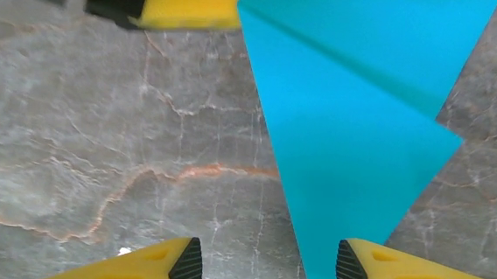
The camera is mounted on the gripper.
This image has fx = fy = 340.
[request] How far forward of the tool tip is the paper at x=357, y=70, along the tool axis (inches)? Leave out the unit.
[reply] 3
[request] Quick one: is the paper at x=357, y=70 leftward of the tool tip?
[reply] nope
